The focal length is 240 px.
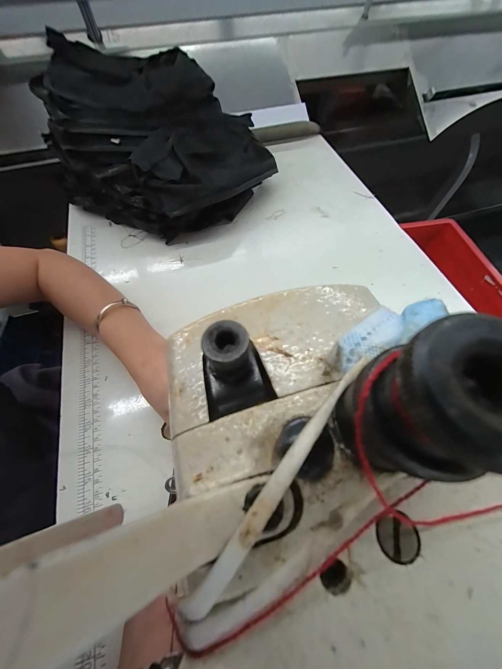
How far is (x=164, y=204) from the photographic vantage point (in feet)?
1.137

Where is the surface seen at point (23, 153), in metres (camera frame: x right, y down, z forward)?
(-0.527, -0.418, 0.553)

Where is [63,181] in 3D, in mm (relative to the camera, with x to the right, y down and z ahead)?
(-322, -262, 410)

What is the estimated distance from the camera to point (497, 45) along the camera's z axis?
776mm

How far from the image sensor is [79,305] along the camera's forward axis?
276 millimetres

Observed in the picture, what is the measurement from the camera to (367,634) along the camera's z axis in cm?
6.6

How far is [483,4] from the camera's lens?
2.630ft

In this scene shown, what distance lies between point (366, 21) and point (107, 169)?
3.129 feet

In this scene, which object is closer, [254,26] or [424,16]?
[254,26]

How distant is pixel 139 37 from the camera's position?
0.628 meters

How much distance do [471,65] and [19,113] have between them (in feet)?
4.316

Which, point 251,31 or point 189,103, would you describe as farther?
point 251,31

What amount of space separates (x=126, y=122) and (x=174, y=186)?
0.134 meters

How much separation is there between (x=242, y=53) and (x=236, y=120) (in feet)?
1.534

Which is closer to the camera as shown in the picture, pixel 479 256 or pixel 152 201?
pixel 152 201

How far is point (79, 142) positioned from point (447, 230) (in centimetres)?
107.4

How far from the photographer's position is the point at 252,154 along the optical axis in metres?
0.400

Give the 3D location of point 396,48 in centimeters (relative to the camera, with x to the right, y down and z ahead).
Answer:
(43.6, -85.3, 71.4)

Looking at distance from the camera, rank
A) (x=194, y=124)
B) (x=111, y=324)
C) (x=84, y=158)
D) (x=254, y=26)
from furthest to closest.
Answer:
(x=254, y=26) > (x=194, y=124) > (x=84, y=158) > (x=111, y=324)

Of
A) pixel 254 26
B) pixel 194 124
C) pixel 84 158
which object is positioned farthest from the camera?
pixel 254 26

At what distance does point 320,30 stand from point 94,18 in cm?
61.4

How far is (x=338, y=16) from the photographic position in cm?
67.0

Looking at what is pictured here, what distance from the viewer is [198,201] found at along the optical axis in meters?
0.349
